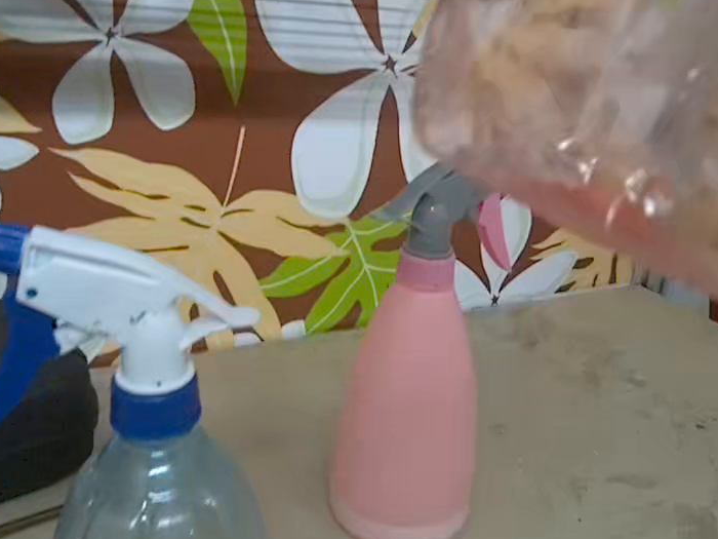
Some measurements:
**Say how far the surface at (x=38, y=230) is from the surface at (x=398, y=40). (in inches) Answer in a sentence.**
The distance is about 17.4 in.

**Give me the depth of the opaque pink cone bottle located at (x=402, y=429). (in inches) Tell me briefly.**
Roughly 14.1 in from the viewpoint.

**How far does the camera sit from the surface at (x=490, y=409) (inches)? Tell me briefly.**
Looks like 20.4 in.

**Can you measure the opaque pink cone bottle located at (x=402, y=429) to the surface at (x=490, y=409) (inches)? Tell me briefly.**
Around 7.1 in, point to point.

**What's the distance from my viewpoint to the surface at (x=68, y=524) (inches)? Tell me briefly.**
Looks like 9.7 in.

**Camera distance of the surface at (x=38, y=230) (inches)? Tell me briefly.**
Close to 8.8 in.

**Is the distance from the camera to the surface at (x=245, y=292) greater than the distance to the surface at (x=28, y=133)? Reply YES or NO.**
YES

**distance from camera to the surface at (x=337, y=463) (inches)? Answer in a sentence.**
I'd say 15.3 in.

